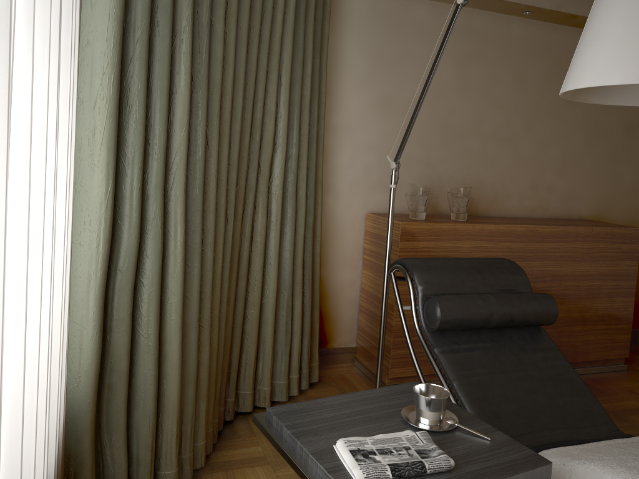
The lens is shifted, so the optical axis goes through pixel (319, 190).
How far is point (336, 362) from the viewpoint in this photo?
3.22 m

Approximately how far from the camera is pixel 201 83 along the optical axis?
1875 millimetres

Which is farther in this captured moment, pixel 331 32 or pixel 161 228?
pixel 331 32

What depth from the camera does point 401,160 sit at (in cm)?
327

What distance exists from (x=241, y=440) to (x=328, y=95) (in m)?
1.79

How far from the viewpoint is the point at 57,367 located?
3.80 feet

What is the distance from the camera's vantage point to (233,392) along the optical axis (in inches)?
95.0

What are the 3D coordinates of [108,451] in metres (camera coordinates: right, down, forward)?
(-0.64, 0.80, 1.68)

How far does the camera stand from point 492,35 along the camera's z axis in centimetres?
342

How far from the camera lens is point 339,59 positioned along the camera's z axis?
10.1ft

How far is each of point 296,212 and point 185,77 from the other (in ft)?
3.50

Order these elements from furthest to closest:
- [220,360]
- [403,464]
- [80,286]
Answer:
[220,360]
[80,286]
[403,464]

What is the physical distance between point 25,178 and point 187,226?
119 cm

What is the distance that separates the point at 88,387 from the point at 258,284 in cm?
99

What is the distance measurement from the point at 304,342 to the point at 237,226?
0.84 metres

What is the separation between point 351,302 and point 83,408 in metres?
1.86

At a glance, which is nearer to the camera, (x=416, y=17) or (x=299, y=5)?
(x=299, y=5)

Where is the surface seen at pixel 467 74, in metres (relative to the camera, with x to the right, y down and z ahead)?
(0.91, -0.71, 3.38)

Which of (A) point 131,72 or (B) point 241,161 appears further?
(B) point 241,161

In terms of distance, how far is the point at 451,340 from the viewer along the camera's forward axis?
2.09 metres

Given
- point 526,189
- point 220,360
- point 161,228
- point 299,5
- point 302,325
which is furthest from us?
point 526,189

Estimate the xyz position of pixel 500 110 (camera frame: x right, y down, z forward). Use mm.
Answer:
(1147, -505, 3487)

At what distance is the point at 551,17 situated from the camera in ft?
11.3
